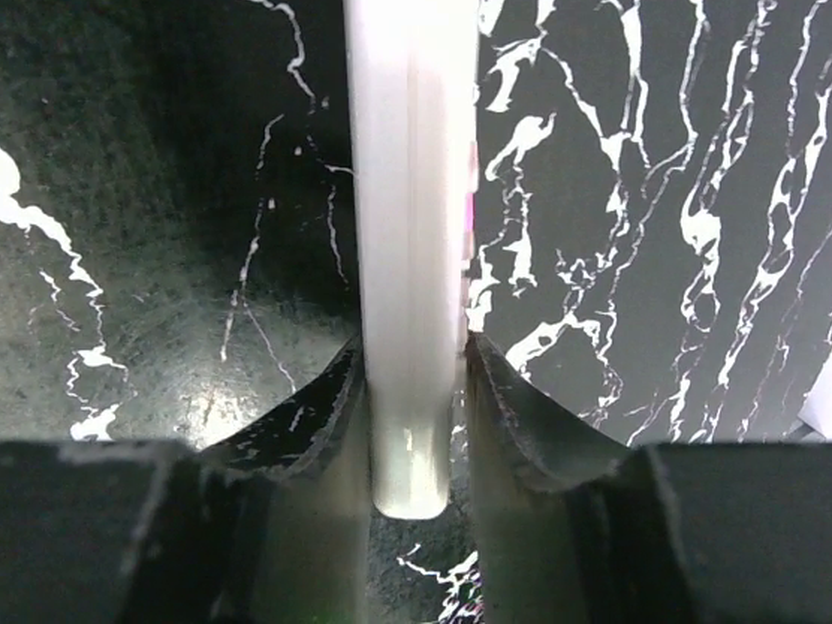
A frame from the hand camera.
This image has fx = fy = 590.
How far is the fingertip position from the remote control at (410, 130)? about 7.4 cm
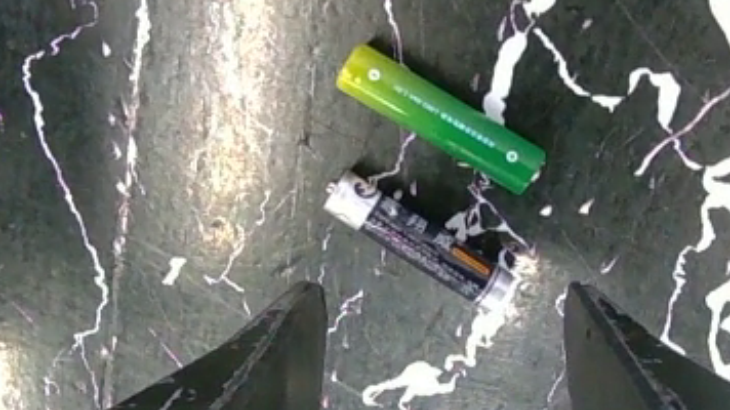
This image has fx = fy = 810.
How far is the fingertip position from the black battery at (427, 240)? about 2.2 cm
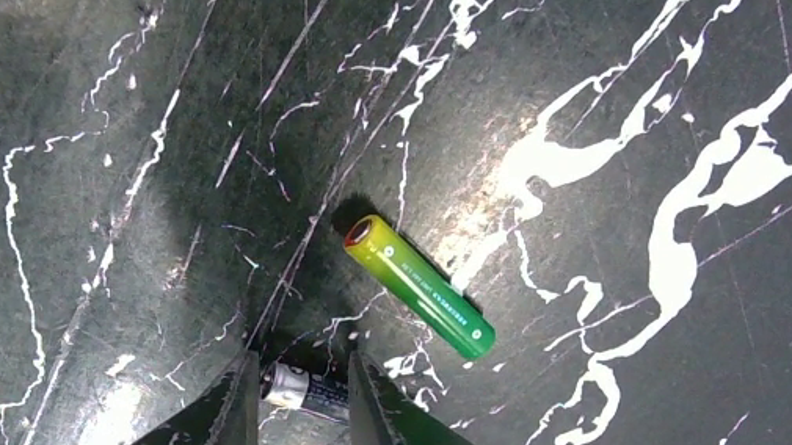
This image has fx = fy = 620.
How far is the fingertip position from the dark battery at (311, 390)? about 0.9 cm
